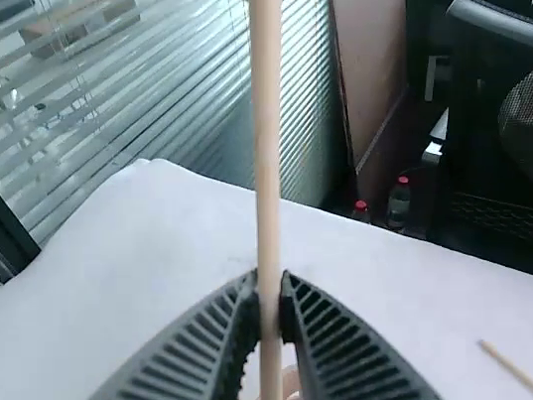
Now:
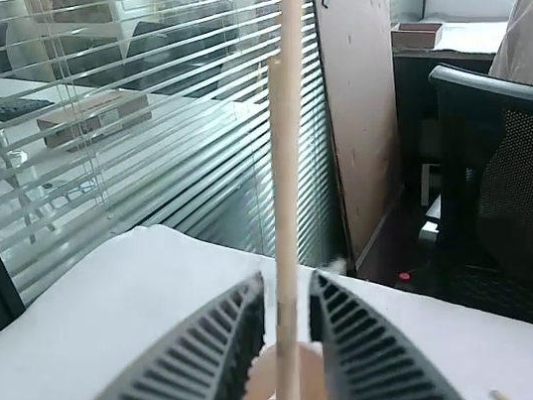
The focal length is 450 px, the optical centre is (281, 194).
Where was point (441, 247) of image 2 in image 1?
[443, 170]
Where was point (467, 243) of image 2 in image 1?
[468, 172]
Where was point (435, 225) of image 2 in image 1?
[439, 147]
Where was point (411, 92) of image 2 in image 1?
out of view
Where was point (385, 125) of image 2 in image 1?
[395, 18]
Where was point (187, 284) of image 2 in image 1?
[193, 227]
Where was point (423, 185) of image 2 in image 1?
[428, 77]
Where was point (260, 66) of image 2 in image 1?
out of view
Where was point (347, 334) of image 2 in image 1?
on the gripper
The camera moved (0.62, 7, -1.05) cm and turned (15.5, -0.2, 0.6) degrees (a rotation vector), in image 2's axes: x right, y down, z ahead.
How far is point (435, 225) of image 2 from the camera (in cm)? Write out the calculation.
Same point in image 1: (439, 147)
Lens distortion: small
Corrected for the turn = (439, 147) rotated by (-15.5, 0.2, -0.6) degrees = (442, 268)
Parallax in y = 268 − 225 = 43 px
Pixels from centre = 268 − 194 = 74 px
Depth = (focal length × move down − pixels from centre × move ahead) ÷ parallax = (450 × 7 − 74 × (-1.05)) ÷ 43 = (3150 − (-77.7)) ÷ 43 = 3227.7 ÷ 43 = 75.1 cm
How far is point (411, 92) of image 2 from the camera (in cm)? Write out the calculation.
Same point in image 1: out of view, so can't triangulate
Depth by eye ≈ 155.2 cm
